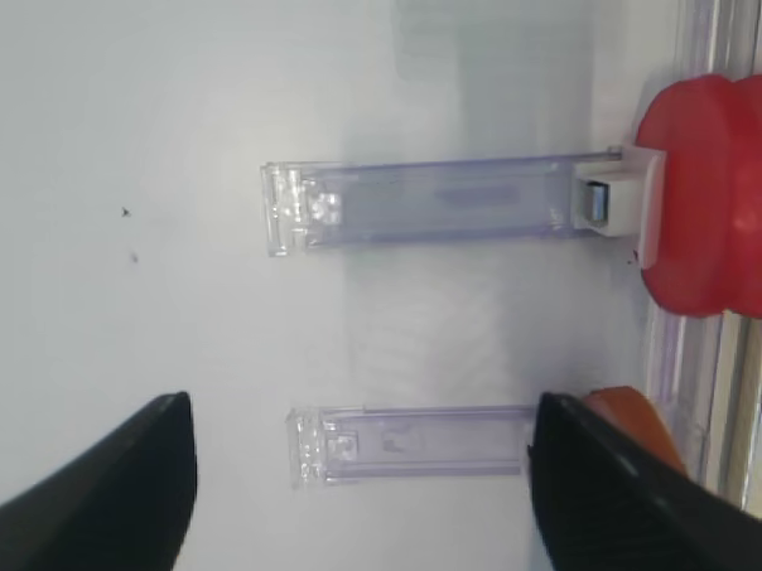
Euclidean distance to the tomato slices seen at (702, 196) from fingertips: 13.4 centimetres
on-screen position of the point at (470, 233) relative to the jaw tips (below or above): above
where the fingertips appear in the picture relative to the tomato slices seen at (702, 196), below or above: below
